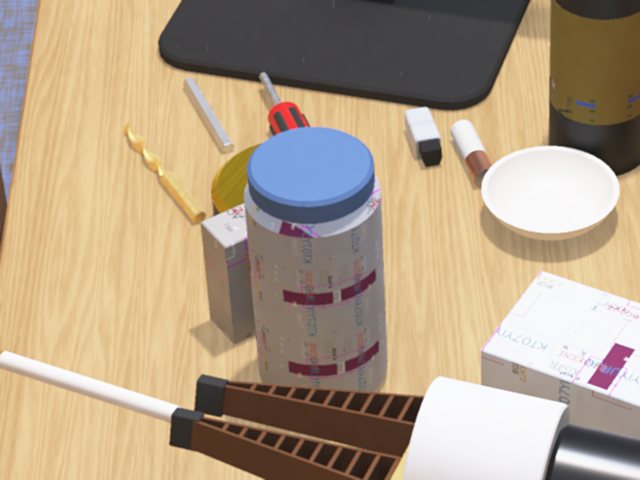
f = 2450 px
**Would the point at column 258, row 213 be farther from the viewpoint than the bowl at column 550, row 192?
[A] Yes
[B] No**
[B] No

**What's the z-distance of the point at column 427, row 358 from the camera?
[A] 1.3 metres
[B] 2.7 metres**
[A] 1.3 metres

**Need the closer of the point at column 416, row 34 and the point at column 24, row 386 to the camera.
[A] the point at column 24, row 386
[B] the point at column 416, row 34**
[A] the point at column 24, row 386

